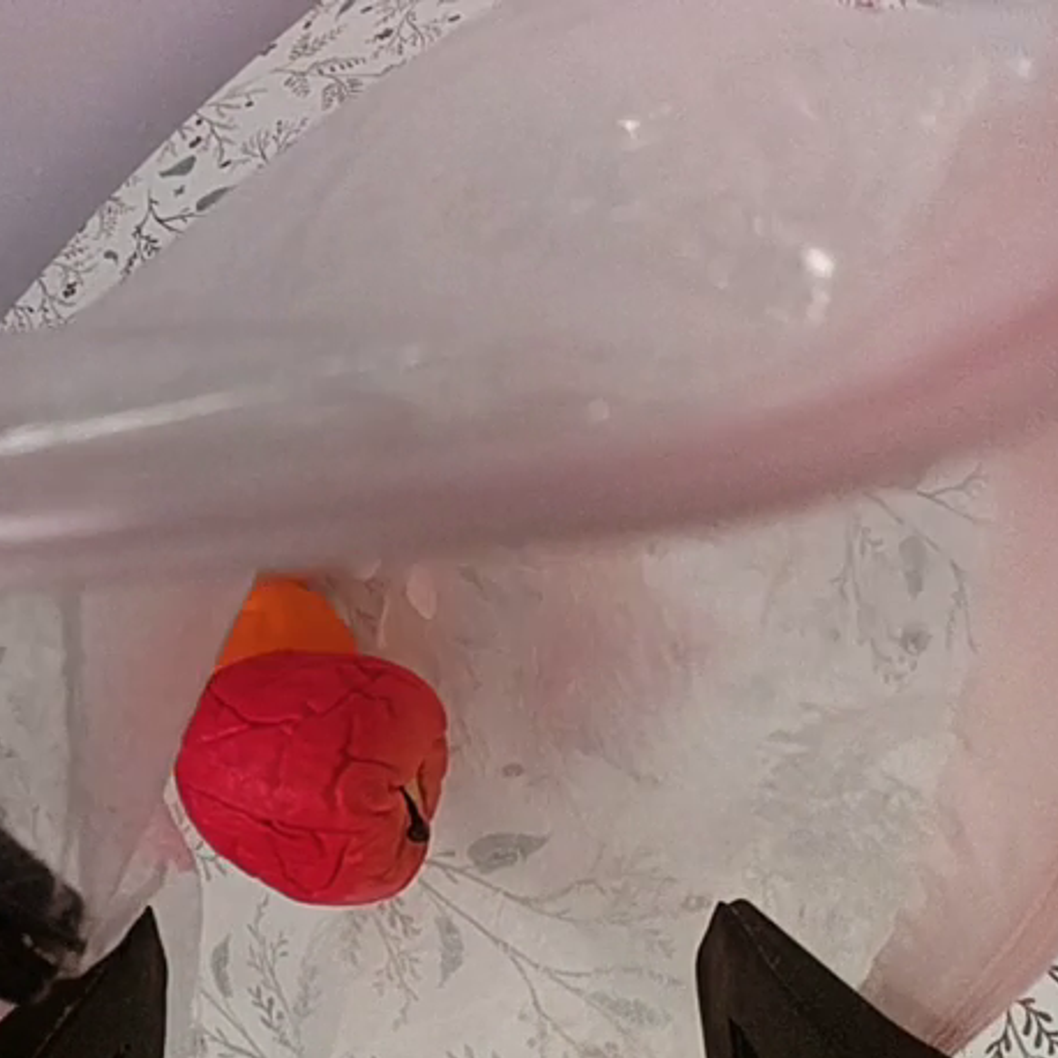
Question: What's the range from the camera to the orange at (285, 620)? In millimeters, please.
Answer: 250 mm

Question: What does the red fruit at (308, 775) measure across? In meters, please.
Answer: 0.063 m

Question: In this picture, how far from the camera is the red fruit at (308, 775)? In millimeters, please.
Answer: 164 mm

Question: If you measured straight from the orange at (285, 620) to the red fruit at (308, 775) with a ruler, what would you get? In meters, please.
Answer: 0.092 m

